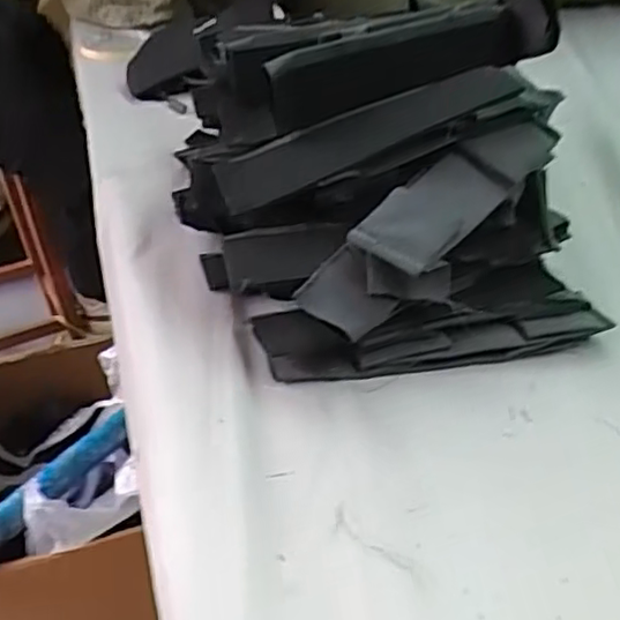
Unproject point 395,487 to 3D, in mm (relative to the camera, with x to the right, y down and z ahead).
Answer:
(42, 87, 379)

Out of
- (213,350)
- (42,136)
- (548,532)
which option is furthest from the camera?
(42,136)

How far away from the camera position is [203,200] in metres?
0.47

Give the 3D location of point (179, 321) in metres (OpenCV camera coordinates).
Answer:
(-0.081, 0.007, 0.476)

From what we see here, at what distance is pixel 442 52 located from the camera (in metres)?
0.50

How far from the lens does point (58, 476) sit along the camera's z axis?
0.95 m

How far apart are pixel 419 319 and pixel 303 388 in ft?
0.26

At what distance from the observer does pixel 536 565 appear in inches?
13.60

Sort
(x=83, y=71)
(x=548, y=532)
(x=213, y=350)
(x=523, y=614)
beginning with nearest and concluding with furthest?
(x=523, y=614), (x=548, y=532), (x=213, y=350), (x=83, y=71)

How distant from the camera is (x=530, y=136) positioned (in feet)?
1.57

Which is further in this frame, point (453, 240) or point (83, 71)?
point (83, 71)

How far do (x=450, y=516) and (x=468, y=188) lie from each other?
196 mm

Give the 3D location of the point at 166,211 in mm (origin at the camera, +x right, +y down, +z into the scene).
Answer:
(-107, -73, 573)

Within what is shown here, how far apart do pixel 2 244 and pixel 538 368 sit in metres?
1.52

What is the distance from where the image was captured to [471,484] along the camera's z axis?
0.38 meters

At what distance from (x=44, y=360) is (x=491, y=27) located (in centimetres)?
89.9

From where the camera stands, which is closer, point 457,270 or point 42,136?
point 457,270

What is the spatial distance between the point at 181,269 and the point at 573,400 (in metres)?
0.26

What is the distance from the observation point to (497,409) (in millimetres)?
427

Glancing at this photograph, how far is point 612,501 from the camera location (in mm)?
373

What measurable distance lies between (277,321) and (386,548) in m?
0.16

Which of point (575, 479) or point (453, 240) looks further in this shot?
point (453, 240)

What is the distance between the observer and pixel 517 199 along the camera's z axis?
1.546 feet
